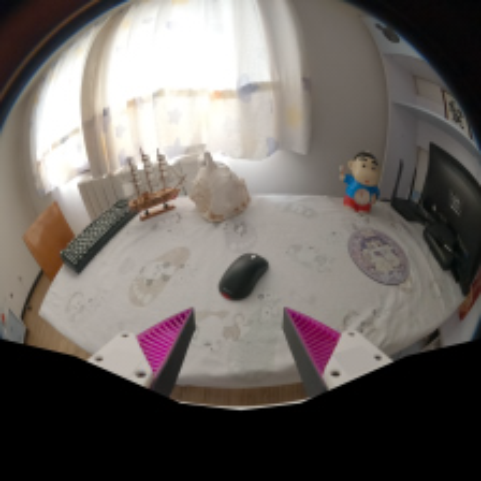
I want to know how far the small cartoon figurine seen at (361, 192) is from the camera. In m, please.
0.541m
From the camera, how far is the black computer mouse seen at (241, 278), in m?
0.360m
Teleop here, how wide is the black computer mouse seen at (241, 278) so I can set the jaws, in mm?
56mm
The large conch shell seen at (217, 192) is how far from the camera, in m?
0.524m
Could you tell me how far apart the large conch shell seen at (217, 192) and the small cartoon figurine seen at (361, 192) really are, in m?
0.489m
